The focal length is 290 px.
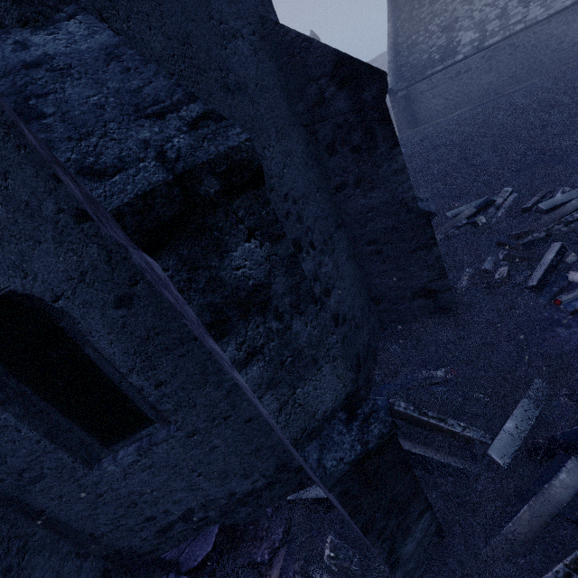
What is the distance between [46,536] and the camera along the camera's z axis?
116 inches

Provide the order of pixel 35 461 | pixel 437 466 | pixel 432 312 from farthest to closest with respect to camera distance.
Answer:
pixel 432 312
pixel 437 466
pixel 35 461

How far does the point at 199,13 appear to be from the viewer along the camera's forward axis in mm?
2504

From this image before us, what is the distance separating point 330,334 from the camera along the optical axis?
1824 millimetres

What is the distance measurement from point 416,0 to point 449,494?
99.2 feet

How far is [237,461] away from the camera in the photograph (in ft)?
10.6

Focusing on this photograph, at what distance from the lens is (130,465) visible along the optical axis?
117 inches

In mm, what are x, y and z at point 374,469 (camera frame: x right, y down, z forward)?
(607, 1282, 2057)

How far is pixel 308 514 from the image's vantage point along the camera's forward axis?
3373 mm

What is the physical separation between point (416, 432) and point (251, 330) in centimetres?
319

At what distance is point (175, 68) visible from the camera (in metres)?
2.25

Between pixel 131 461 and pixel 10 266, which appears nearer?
pixel 10 266

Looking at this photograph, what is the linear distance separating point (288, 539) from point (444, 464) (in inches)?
78.8

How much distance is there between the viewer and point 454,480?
3.10m

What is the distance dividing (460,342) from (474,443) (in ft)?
5.54

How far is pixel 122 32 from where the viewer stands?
1938 mm

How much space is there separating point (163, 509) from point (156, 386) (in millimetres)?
1809

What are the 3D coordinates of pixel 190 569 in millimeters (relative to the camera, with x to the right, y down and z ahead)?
(-1126, 3193, 3291)

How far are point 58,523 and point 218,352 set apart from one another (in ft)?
10.9

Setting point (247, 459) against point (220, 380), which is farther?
point (247, 459)

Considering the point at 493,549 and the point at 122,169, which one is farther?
the point at 493,549

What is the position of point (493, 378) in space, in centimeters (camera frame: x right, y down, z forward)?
(256, 113, 362)

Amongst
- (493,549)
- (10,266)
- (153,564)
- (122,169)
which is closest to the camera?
(122,169)
